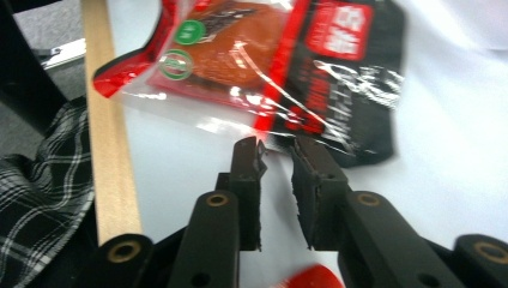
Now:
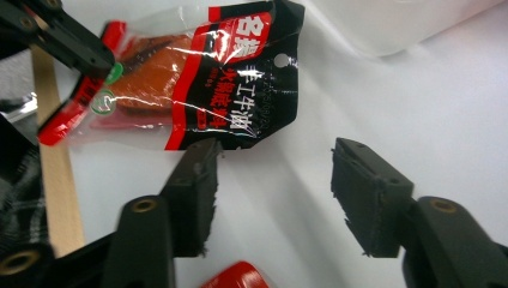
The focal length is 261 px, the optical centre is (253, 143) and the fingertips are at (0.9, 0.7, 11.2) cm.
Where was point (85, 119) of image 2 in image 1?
[149, 78]
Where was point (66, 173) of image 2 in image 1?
[115, 135]
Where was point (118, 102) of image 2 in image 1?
[194, 68]
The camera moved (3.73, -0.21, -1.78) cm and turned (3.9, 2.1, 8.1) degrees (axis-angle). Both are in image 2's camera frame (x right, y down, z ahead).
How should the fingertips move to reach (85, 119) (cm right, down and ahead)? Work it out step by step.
Match in image 1: (149, 78)
Lens distortion: small
Without the rotation = (149, 78) rotated by (-3.9, -2.1, -8.1) degrees = (132, 112)
Shift in x = 132 - 85 = 47 px
Pixels from centre = 132 - 253 = -121 px
Depth = (focal length * move right - pixels from centre * move ahead) / shift = (261 * 3.73 - (-121) * (-1.78)) / 47 = (973.53 - 215.38) / 47 = 758.15 / 47 = 16.1 cm
Right of the camera = (x - centre x) * depth / focal length = (85 - 253) * 16.1 / 261 = -10.4 cm
Down from the camera = (y - centre y) * depth / focal length = (119 - 143) * 16.1 / 261 = -1.5 cm
From the fingertips = (right, down, depth) - fingertips = (-10.4, -1.5, 16.1) - (0.9, 0.7, 11.2) = (-11.3, -2.2, 4.9) cm
Between the fingers? no
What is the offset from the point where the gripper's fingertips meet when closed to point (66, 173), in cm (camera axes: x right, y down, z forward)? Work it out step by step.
Match in image 1: (115, 135)
Lens distortion: small
Without the rotation = (115, 135) rotated by (-3.9, -2.1, -8.1) degrees = (104, 173)
Shift in x = 104 - 66 = 38 px
Pixels from centre = 104 - 253 = -149 px
Depth = (focal length * move right - pixels from centre * move ahead) / shift = (261 * 3.73 - (-149) * (-1.78)) / 38 = (973.53 - 265.22) / 38 = 708.31 / 38 = 18.6 cm
Right of the camera = (x - centre x) * depth / focal length = (66 - 253) * 18.6 / 261 = -13.3 cm
Down from the camera = (y - centre y) * depth / focal length = (173 - 143) * 18.6 / 261 = 2.1 cm
From the fingertips = (right, down, depth) - fingertips = (-13.3, 2.1, 18.6) - (0.9, 0.7, 11.2) = (-14.2, 1.4, 7.4) cm
Between the fingers? no
